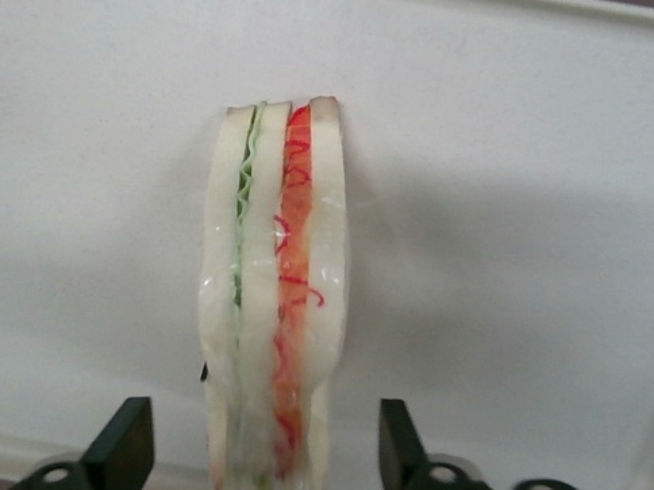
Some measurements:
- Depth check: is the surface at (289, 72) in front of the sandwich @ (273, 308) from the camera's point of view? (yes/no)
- no
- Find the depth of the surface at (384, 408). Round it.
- Looks like 0.14 m.
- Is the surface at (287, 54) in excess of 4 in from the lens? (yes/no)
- yes
